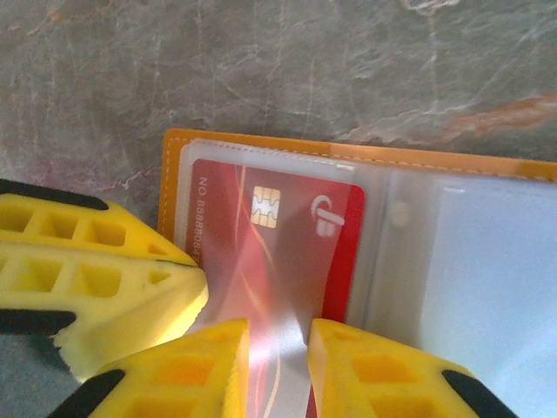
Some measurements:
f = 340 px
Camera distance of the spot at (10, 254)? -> The camera is 0.08 metres from the spot at (10, 254).
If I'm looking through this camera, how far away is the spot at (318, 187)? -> It's 0.09 metres away.
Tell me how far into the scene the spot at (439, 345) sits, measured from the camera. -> Depth: 0.08 metres.
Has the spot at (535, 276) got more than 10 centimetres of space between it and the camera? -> nope
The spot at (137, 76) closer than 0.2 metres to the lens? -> yep
